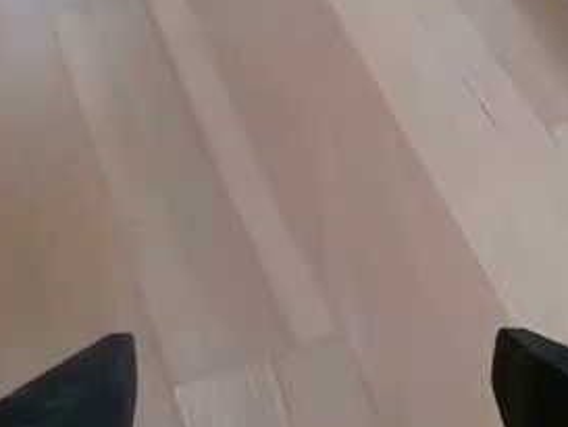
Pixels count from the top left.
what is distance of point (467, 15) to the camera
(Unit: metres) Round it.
Its depth is about 0.25 m.
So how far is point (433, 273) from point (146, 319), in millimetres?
Estimated: 81 mm.
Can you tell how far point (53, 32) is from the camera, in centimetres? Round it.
Approximately 22 cm.
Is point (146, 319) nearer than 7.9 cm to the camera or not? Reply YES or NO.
NO
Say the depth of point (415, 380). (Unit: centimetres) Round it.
It's about 17 cm away.
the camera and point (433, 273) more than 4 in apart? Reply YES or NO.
YES
